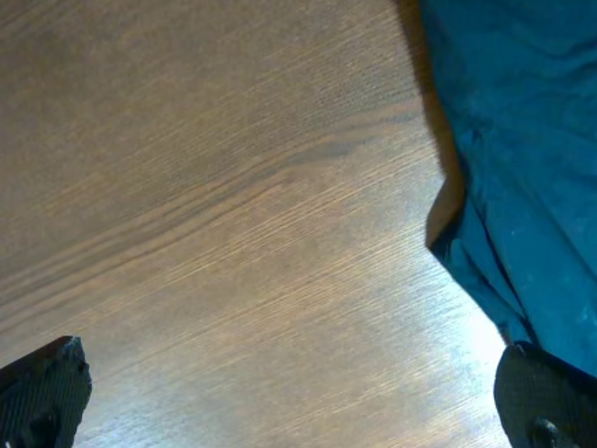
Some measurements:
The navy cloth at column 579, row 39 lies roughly 10.8in from the fingertips.
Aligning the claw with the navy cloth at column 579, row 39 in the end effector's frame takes 6.7in right and 1.9in up.
